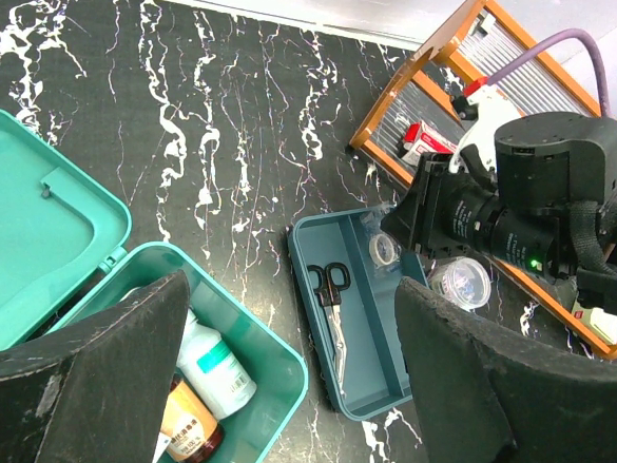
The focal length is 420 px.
In this image, the depth of point (63, 96) is roughly 16 inches.
Of point (257, 148) and point (91, 108), the one sitting further away is point (257, 148).
In camera coordinates, point (286, 252) has a depth of 18 inches.
Looking through the camera, point (307, 399) is about 16 inches away.
